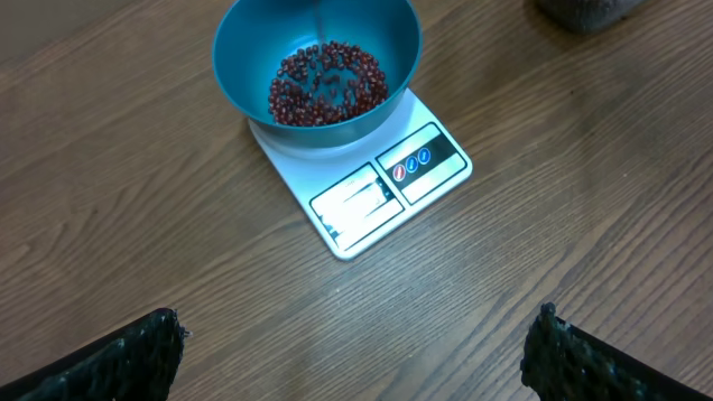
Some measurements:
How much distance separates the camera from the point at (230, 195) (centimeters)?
35.7 centimeters
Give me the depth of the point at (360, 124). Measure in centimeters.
27.2 centimeters
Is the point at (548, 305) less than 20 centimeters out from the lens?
no
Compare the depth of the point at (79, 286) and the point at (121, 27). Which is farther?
the point at (121, 27)
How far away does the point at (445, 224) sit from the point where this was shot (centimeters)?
33.1 centimeters
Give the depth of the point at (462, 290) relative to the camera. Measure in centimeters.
30.9 centimeters
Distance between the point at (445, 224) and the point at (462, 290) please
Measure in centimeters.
6.0 centimeters
